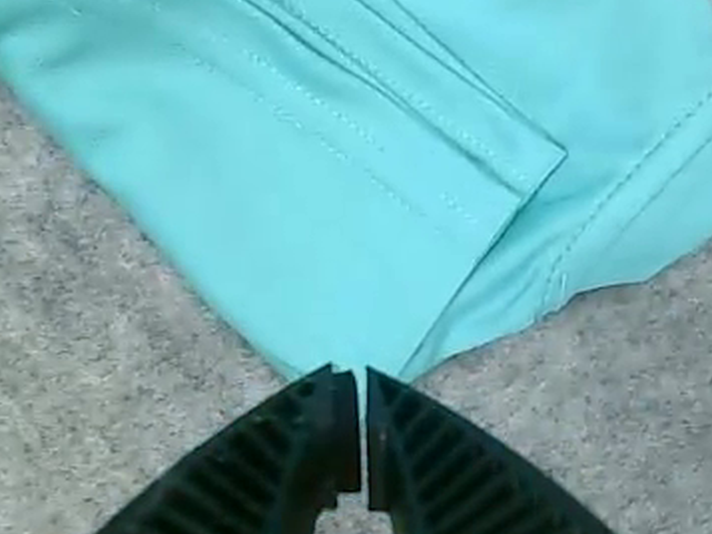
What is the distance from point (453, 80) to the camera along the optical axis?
0.213 m

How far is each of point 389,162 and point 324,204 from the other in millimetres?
19

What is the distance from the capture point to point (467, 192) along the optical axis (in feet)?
0.721

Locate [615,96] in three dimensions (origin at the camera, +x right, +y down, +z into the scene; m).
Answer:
(0.062, -0.041, 0.213)

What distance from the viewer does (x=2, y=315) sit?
23.2 cm

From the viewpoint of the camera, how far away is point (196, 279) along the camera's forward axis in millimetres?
227

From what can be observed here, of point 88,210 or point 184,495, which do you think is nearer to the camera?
point 184,495

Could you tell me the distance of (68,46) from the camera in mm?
209

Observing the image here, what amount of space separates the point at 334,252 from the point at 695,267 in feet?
0.309

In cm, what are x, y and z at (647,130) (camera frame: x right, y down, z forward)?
(7.1, -3.3, 21.5)

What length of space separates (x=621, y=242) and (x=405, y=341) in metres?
0.060

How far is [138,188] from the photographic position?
220 mm

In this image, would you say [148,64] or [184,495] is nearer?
[184,495]

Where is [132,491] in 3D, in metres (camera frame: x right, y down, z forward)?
(-0.060, 0.061, 0.251)

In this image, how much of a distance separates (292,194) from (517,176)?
55mm

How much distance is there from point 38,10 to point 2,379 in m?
0.093

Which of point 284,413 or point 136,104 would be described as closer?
point 284,413

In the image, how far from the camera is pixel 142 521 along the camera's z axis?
9.9 centimetres

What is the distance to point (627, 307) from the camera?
23.5 centimetres

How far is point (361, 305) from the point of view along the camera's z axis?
9.04 inches

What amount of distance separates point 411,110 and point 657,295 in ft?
0.269
